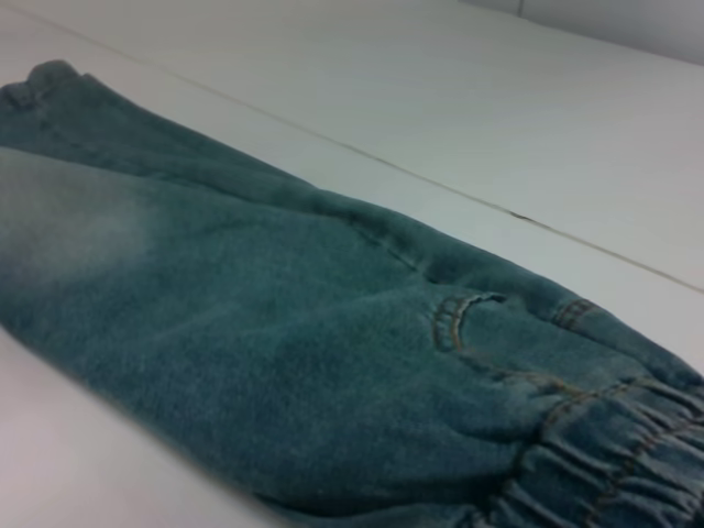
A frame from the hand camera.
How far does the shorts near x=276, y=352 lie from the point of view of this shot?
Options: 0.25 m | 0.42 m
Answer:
0.25 m
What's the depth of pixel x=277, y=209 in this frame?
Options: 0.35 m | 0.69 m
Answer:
0.35 m
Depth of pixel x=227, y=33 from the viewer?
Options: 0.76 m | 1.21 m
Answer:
0.76 m
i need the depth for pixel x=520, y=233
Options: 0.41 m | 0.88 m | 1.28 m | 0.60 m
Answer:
0.41 m
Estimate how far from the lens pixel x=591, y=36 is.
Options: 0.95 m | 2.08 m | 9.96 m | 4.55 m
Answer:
0.95 m
